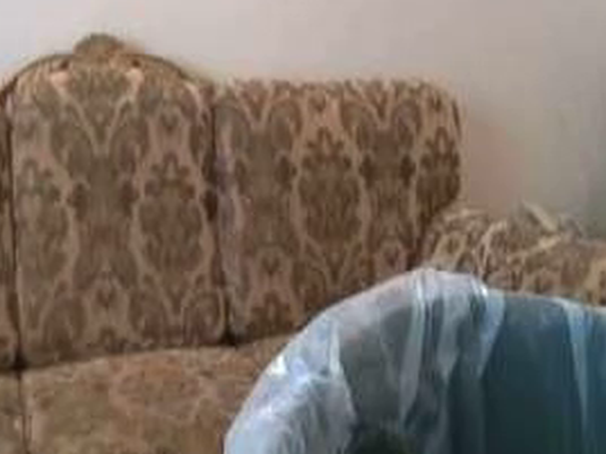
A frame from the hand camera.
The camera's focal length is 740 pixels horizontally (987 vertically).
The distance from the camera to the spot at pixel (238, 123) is 2036 millimetres.
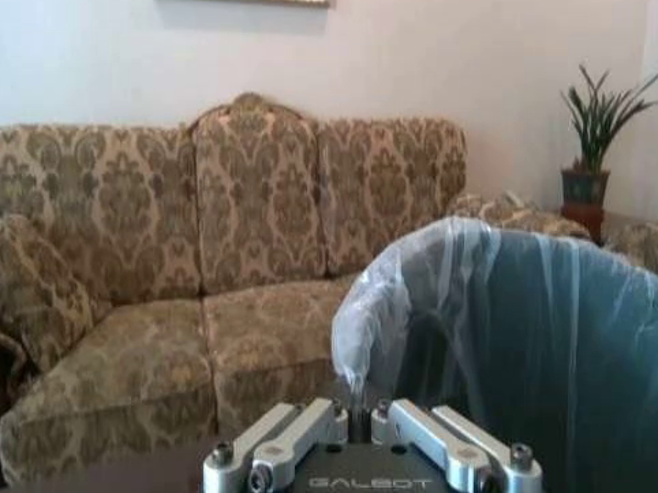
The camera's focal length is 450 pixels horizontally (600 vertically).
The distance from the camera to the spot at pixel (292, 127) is 1990 millimetres.
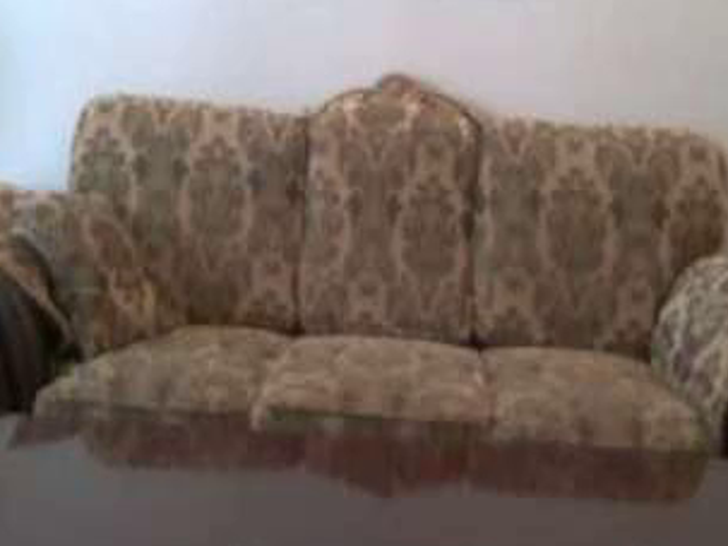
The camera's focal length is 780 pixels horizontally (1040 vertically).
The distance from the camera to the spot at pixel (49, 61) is 2848 millimetres.
